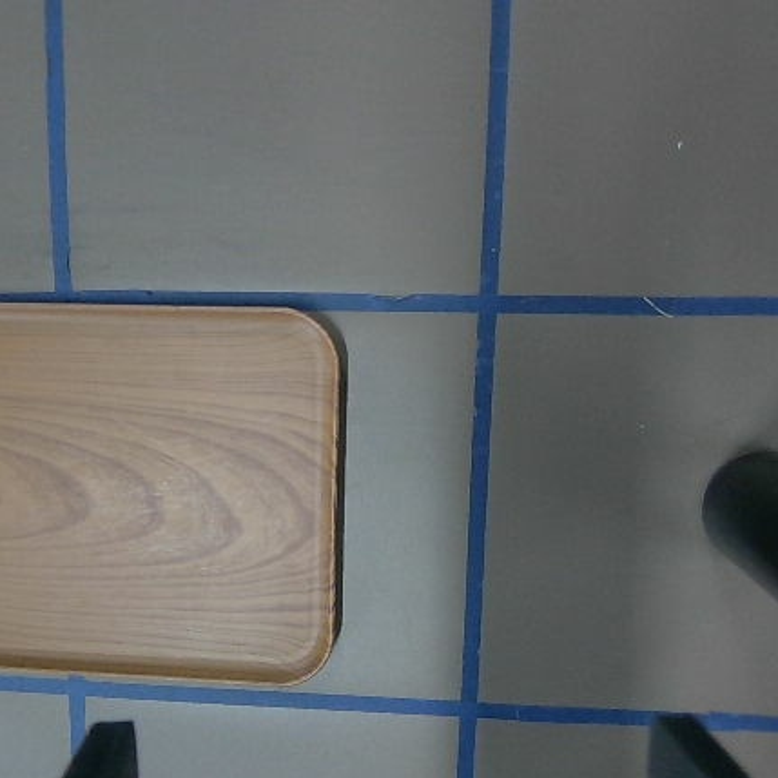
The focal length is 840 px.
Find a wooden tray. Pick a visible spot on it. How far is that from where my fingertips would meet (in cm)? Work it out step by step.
Where the fingertips would meet: pixel (387, 739), depth ≈ 16.0 cm
Wooden tray: pixel (77, 488), depth ≈ 50.0 cm
Ahead = object depth - fingertip depth = 50.0 - 16.0 = 34.0 cm
Right of the fingertips ≈ -16.0 cm
Down from the fingertips ≈ -2.6 cm
Straight-line distance = √(ahead² + right² + down²) = √(34.0² + (-16.0)² + (-2.6)²) = 37.7 cm
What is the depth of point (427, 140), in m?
0.451
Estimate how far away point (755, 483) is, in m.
0.426
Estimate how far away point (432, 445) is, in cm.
47.7
